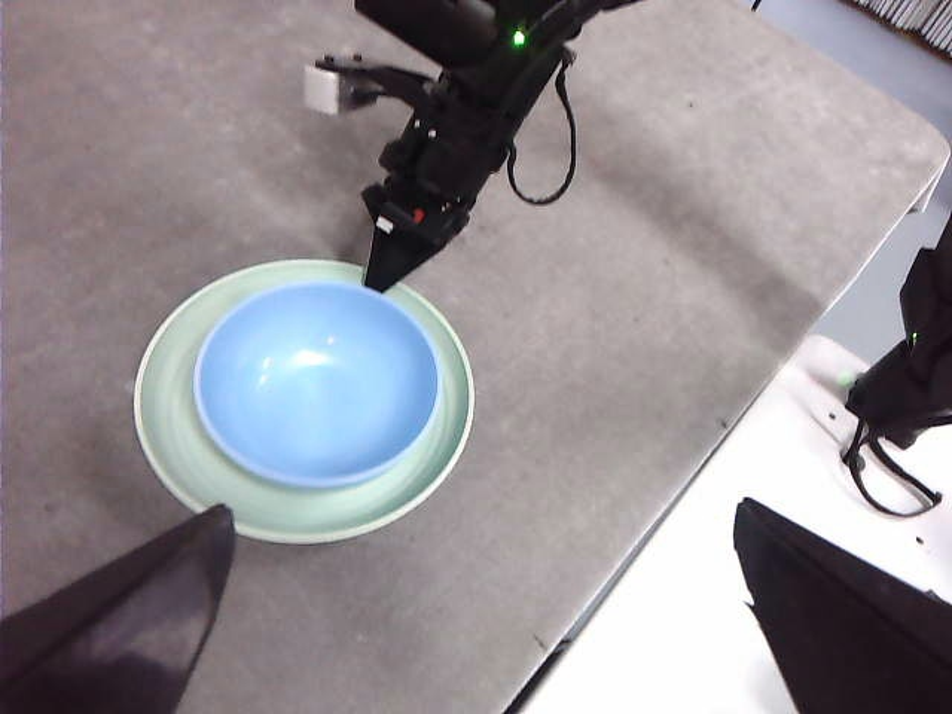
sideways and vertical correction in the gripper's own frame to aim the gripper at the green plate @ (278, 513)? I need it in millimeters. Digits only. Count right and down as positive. (-115, 138)
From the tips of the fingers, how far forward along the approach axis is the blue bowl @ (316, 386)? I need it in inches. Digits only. 11.5
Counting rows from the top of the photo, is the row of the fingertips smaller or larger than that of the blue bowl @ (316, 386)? larger
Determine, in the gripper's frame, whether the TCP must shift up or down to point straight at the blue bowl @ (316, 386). down
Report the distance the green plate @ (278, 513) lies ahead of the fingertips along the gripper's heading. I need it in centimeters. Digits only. 21.1
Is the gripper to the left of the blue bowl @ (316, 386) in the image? nope
